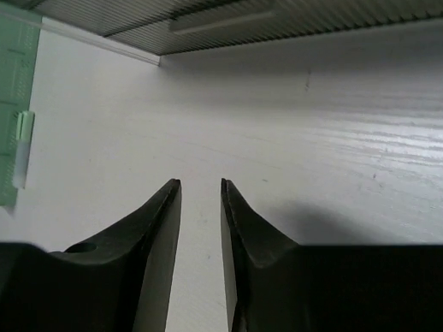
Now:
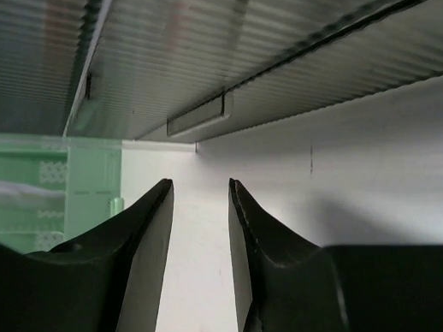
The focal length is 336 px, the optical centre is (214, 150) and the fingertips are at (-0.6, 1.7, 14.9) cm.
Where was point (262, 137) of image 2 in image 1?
[251, 57]
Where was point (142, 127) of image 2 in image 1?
[128, 20]
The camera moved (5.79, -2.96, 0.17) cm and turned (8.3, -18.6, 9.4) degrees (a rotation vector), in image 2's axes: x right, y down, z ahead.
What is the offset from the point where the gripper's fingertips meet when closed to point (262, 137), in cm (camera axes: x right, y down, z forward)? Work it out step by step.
In image 1: (251, 57)
Lens distortion: small
Corrected for the turn = (251, 57) rotated by (-8.3, 18.6, -9.4) degrees = (353, 88)
Parallax in x = 353 - 262 = 91 px
Pixels from centre = 353 - 214 = 139 px
Depth = (focal length * move right - pixels from centre * move ahead) / parallax = (336 * 5.79 - 139 * 0.17) / 91 = (1945.44 - 23.63) / 91 = 1921.81 / 91 = 21.1 cm
Right of the camera = (x - centre x) * depth / focal length = (262 - 214) * 21.1 / 336 = 3.0 cm
Down from the camera = (y - centre y) * depth / focal length = (137 - 150) * 21.1 / 336 = -0.8 cm
From the fingertips = (right, down, depth) - fingertips = (3.0, -0.8, 21.1) - (-0.6, 1.7, 14.9) = (3.6, -2.5, 6.2) cm
Between the fingers? no
